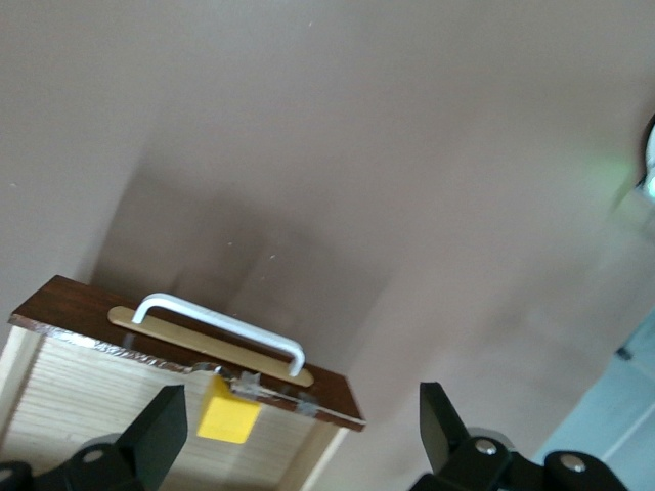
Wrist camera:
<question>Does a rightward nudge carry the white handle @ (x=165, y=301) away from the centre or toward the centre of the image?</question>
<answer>Toward the centre.</answer>
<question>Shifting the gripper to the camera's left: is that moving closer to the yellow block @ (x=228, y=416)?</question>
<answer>Yes.</answer>
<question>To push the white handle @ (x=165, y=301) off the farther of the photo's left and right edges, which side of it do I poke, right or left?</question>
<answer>Left.</answer>
